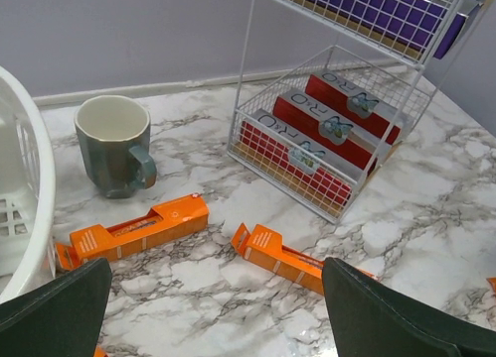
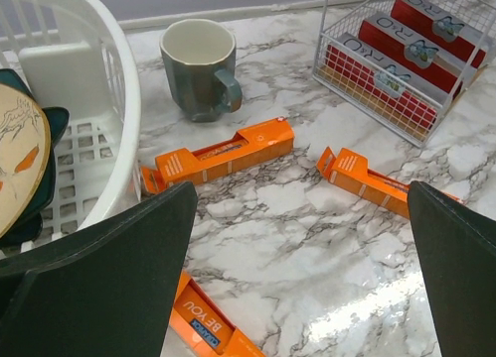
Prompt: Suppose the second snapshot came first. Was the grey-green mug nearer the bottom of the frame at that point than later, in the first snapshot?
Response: No

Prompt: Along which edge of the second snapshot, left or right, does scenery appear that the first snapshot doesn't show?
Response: Left

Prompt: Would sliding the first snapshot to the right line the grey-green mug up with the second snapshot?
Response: Yes

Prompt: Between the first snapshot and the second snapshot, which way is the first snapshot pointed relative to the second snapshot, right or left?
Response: Right

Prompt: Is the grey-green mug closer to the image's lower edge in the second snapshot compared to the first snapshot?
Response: No

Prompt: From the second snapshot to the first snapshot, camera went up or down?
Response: Up

